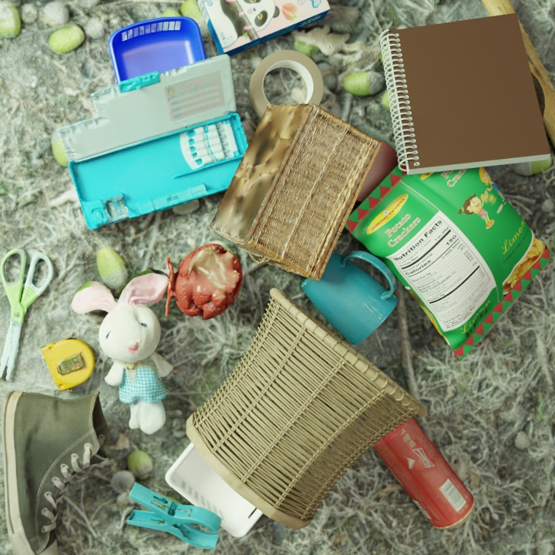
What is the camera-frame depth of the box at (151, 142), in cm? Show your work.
Opposite edges: (68, 167), (241, 118)
Actual span across the line of sight ≈ 22.5 cm
Apparent span = √((241 - 68)² + (167 - 118)²) = 180 px
Focal length ≈ 710 px
Distance from the camera = focal length × actual span / apparent span = 710 × 22.5 / 180 = 88.8 cm
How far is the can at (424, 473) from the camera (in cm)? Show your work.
Opposite edges: (392, 430), (461, 522)
Actual span across the line of sight ≈ 15.1 cm
Apparent span = √((461 - 392)² + (522 - 430)²) = 115 px
Distance from the camera = focal length × actual span / apparent span = 710 × 15.1 / 115 = 93.2 cm
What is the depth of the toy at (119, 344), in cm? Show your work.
Opposite edges: (140, 275), (147, 434)
Actual span across the line of sight ≈ 19.8 cm
Apparent span = √((147 - 140)² + (434 - 275)²) = 159 px
Distance from the camera = focal length × actual span / apparent span = 710 × 19.8 / 159 = 88.4 cm
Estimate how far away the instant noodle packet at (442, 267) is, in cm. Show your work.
Opposite edges: (392, 170), (509, 307)
Actual span across the line of sight ≈ 23.2 cm
Apparent span = √((509 - 392)² + (307 - 170)²) = 180 px
Distance from the camera = focal length × actual span / apparent span = 710 × 23.2 / 180 = 91.5 cm
